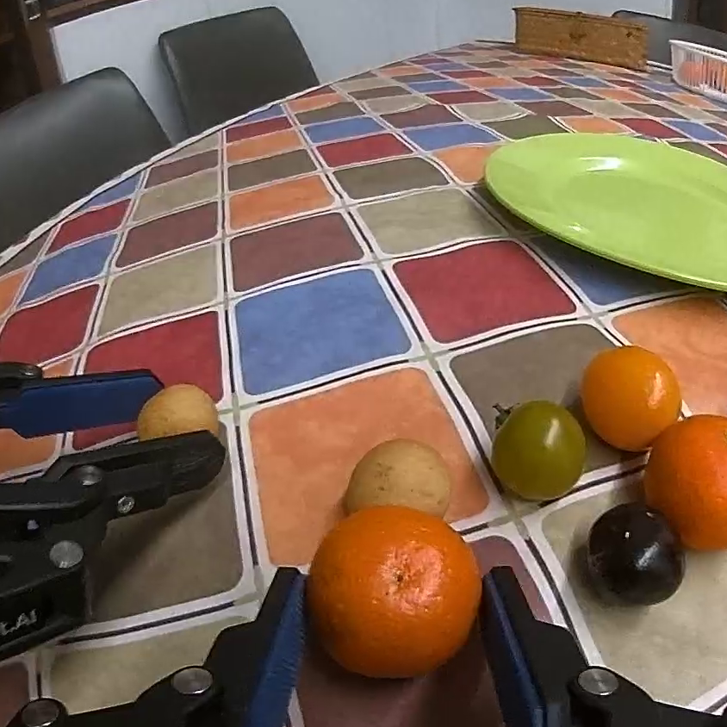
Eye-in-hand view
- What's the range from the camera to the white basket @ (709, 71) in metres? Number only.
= 0.60
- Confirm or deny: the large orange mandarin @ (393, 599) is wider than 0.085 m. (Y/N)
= N
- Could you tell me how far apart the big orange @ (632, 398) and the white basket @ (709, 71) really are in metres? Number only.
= 0.86
